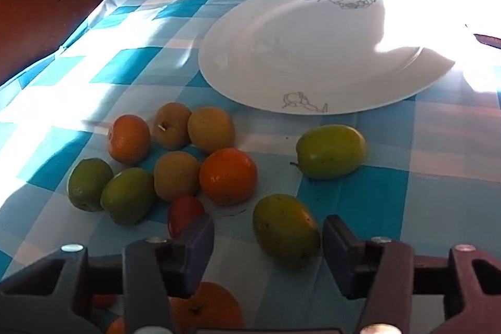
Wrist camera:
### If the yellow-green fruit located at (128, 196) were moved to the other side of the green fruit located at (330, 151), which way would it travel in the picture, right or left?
right

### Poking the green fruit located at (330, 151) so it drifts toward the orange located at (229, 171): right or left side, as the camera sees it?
right

